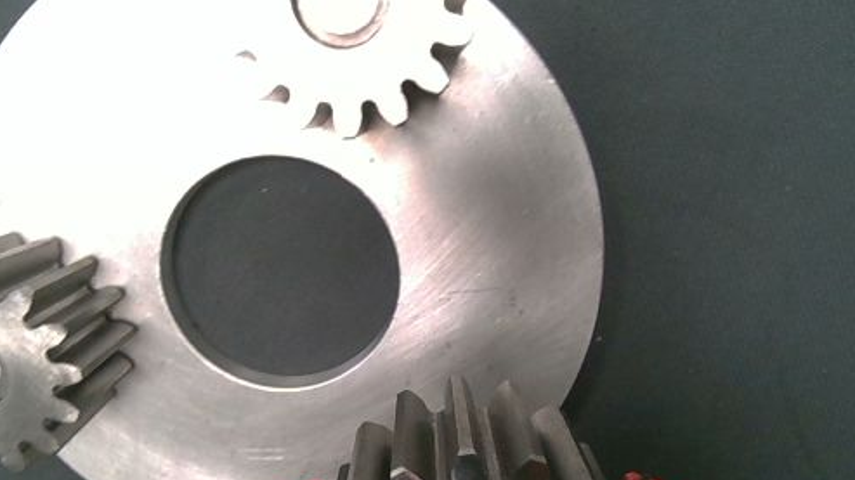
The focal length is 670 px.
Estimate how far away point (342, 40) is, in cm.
10.6
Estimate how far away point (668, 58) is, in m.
0.137
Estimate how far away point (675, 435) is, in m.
0.159
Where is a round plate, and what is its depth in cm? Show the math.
Location: (111, 101)
Edge pixels: (98, 276), (554, 80)
Span in pixels = √((554 − 98)² + (276 − 80)²) = 496 px
Real span ≈ 10.1 cm
Distance from the camera = focal length × real span ÷ span in pixels = 670 × 10.1 ÷ 496 = 13.6 cm
